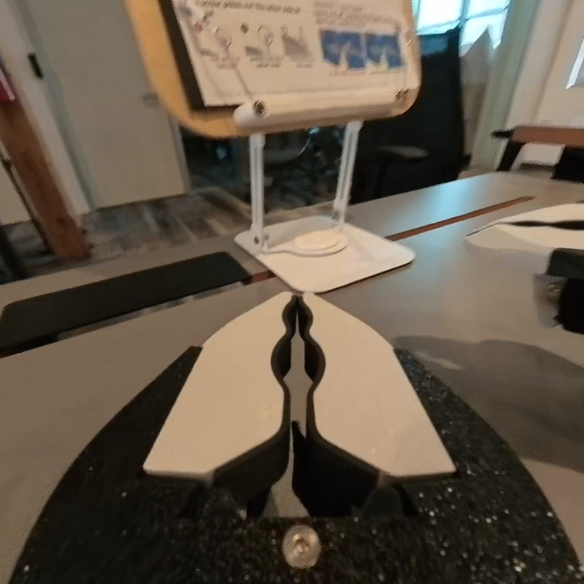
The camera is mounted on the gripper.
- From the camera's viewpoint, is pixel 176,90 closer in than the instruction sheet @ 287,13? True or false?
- True
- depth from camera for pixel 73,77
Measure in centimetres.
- 291.2 centimetres
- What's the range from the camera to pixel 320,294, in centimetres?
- 34.7 centimetres
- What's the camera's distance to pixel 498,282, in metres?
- 0.347 metres
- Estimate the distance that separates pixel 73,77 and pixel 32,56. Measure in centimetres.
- 28.1 centimetres
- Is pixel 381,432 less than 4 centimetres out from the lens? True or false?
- False
